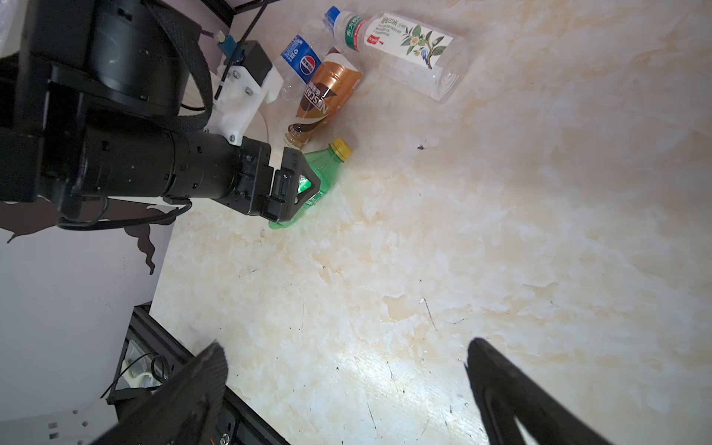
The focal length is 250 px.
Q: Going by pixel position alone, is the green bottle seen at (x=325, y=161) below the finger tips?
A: no
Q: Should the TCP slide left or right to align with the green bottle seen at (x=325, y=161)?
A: left
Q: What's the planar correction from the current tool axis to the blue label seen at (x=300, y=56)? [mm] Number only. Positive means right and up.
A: [-67, 115]
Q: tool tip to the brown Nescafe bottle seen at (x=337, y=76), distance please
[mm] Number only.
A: 343
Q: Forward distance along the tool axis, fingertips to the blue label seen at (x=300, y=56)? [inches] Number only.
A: 16
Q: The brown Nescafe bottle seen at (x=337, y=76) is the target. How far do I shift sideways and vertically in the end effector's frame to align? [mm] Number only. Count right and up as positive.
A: [-7, 88]
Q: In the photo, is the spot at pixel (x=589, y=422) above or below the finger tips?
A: below
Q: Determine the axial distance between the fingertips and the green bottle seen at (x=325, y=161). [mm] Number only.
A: 276
